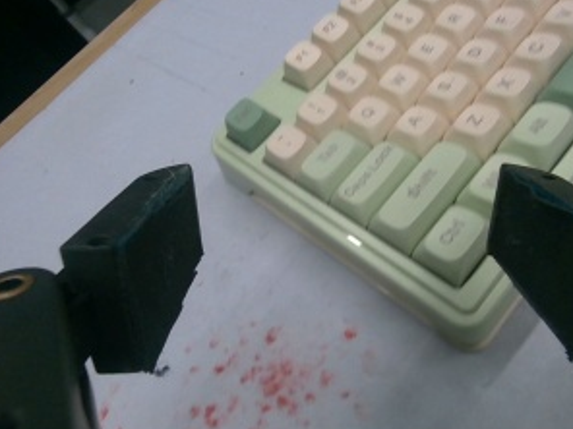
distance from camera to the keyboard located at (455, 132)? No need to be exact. 14 centimeters.
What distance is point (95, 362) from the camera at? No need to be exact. 8 centimeters.
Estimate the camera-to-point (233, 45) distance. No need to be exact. 29 centimeters.
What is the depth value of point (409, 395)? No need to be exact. 13 centimeters.
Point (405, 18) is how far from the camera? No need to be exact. 18 centimeters.
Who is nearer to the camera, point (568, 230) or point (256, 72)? Point (568, 230).
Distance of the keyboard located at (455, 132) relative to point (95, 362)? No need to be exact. 13 centimeters.
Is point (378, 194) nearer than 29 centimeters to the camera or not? Yes.
